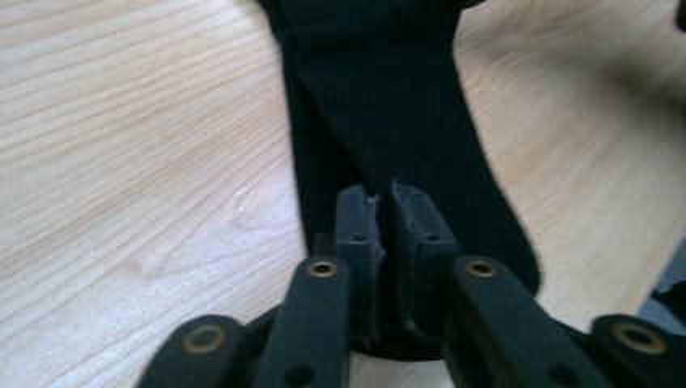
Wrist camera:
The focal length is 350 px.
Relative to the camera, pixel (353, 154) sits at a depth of 5.3 inches.
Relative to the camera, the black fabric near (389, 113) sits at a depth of 6.3 inches.
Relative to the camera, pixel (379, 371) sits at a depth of 3.8 inches.
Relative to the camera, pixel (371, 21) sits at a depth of 6.7 inches.
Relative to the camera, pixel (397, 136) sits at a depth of 6.1 inches.
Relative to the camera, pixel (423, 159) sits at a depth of 6.0 inches.
